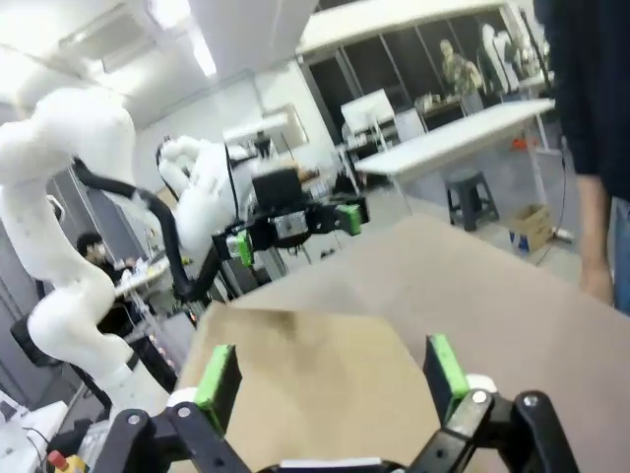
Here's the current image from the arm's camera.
Which is closer to where the photo was taken from, the spot at [162, 450] or the spot at [73, 78]?
Answer: The spot at [162, 450].
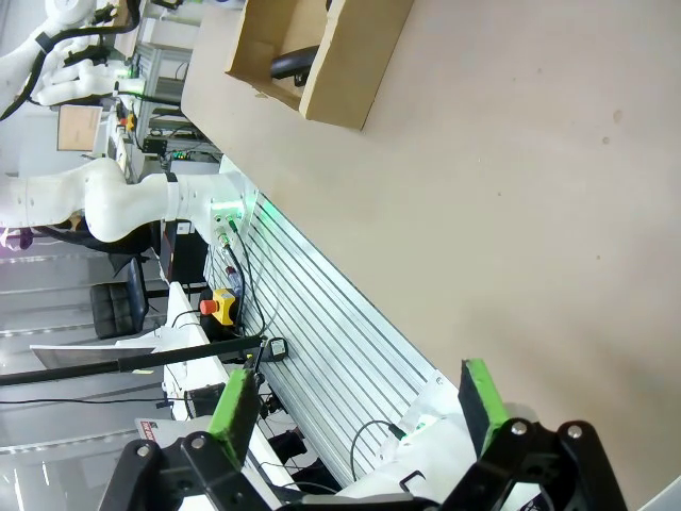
Which is closer to where the photo was taken from, the spot at [44, 372] or the spot at [471, 245]?
Answer: The spot at [471, 245].
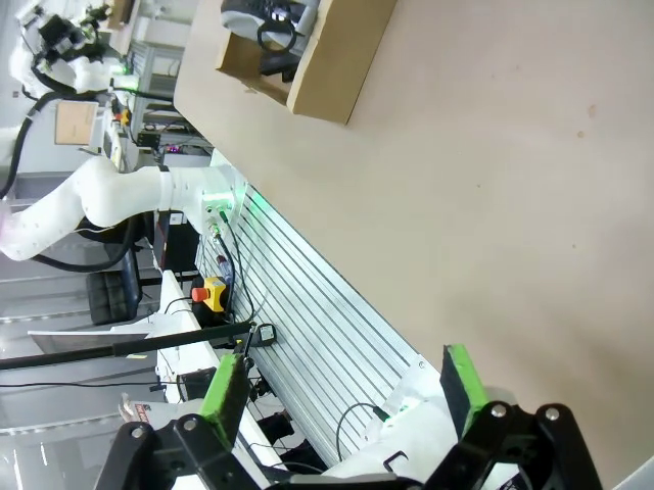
Which is closer to where the photo was taken from, the spot at [124, 191] or the spot at [131, 100]?
Answer: The spot at [124, 191].
